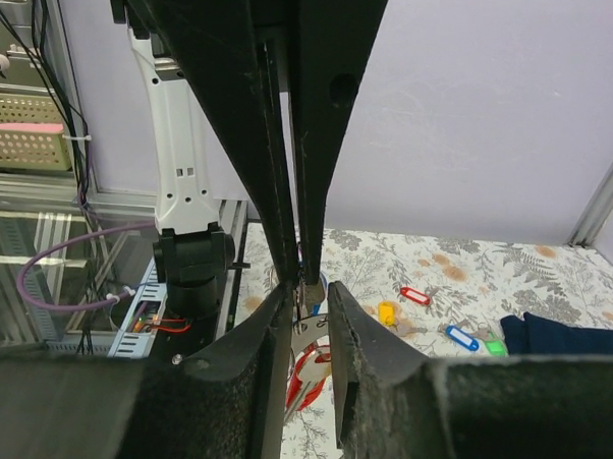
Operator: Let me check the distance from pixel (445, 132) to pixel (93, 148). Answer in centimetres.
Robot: about 64.0 cm
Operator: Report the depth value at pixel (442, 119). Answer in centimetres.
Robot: about 71.8 cm
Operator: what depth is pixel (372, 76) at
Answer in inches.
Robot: about 26.6 in
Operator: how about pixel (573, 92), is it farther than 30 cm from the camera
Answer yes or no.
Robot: yes
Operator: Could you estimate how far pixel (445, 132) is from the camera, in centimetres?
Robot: about 73.1 cm
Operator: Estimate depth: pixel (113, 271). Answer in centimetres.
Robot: about 62.8 cm
